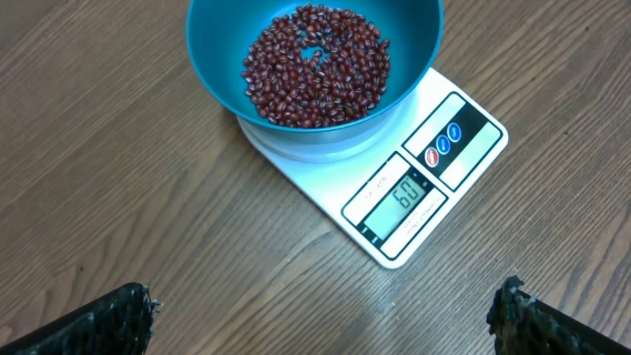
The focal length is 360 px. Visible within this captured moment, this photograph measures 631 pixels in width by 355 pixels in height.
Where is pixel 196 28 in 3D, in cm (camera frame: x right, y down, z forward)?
(-8.0, -10.1, 24.5)

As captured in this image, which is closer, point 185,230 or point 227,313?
point 227,313

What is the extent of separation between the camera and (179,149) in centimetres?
32.5

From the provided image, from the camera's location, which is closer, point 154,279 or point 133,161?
point 154,279

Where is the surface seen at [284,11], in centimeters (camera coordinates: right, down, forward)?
(-2.6, -14.0, 30.3)

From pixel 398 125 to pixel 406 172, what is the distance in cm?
3.9

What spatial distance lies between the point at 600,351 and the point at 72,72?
438 mm

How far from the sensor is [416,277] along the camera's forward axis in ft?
0.905

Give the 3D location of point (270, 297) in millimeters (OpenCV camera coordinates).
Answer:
(-35, 94, 281)

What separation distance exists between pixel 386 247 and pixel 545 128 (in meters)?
0.176

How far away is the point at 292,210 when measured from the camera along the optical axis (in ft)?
0.983

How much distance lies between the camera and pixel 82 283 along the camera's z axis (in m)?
0.297

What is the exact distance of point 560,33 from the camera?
326mm

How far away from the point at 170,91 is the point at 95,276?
174mm

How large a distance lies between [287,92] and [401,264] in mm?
156

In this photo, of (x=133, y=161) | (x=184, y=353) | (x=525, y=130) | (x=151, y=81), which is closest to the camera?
(x=184, y=353)

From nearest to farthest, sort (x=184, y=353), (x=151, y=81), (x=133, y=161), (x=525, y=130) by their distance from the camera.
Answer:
(x=184, y=353) → (x=525, y=130) → (x=133, y=161) → (x=151, y=81)

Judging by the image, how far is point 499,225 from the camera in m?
0.282

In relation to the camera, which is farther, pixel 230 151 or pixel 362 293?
pixel 230 151

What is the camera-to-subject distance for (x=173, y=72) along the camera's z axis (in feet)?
1.148

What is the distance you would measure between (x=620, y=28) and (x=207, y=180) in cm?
40.3

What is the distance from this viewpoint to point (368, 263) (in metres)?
0.282

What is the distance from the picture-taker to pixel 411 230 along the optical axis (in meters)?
0.271
